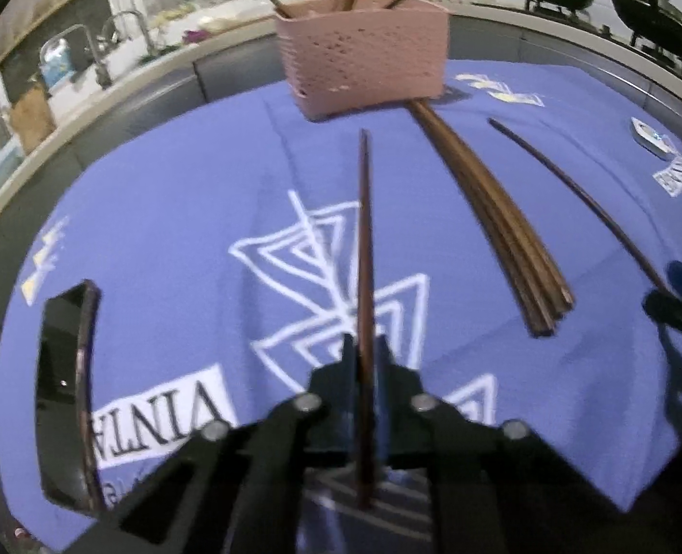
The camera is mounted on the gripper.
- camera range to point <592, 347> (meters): 0.107
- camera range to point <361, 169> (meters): 0.193
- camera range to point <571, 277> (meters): 0.129
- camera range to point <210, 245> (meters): 0.172
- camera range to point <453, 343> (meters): 0.123
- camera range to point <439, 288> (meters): 0.138
